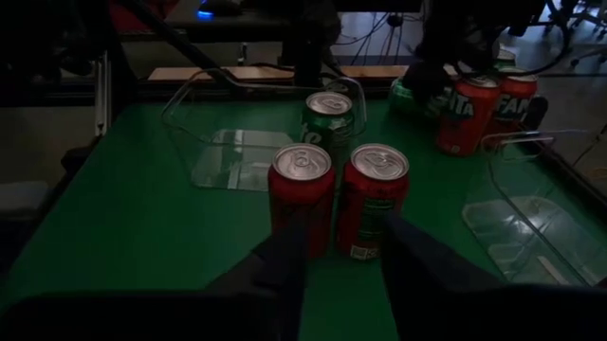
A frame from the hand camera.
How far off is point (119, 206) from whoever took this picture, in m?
roughly 0.401 metres
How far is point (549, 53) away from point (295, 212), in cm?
roughly 421.8 centimetres
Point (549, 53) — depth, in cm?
roughly 329.6 centimetres
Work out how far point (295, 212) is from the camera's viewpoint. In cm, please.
roughly 28.5 centimetres
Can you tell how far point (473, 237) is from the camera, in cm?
roughly 37.8 centimetres
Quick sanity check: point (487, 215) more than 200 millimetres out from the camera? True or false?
true
